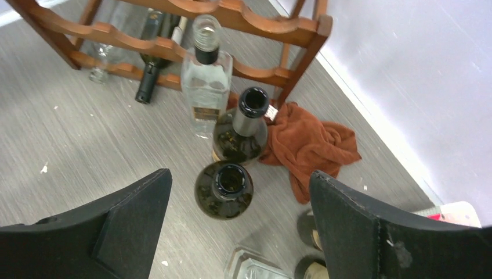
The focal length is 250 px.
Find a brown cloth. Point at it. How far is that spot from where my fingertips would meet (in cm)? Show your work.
Where the fingertips would meet: at (237, 173), depth ≈ 14.9 cm
Brown cloth: at (311, 143), depth ≈ 48.1 cm
Ahead = object depth − fingertip depth = 48.1 − 14.9 = 33.2 cm
Right of the fingertips ≈ 13.5 cm
Down from the fingertips ≈ -1.6 cm
Straight-line distance = √(ahead² + right² + down²) = √(33.2² + 13.5² + (-1.6)²) = 35.9 cm
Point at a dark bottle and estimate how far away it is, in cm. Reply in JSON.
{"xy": [239, 129], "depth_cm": 26.9}
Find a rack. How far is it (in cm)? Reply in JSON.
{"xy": [303, 32], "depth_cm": 29.5}
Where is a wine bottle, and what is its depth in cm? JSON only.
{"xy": [163, 21], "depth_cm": 48.1}
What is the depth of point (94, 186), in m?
0.462
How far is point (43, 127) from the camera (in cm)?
47.7
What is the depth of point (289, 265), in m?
0.469
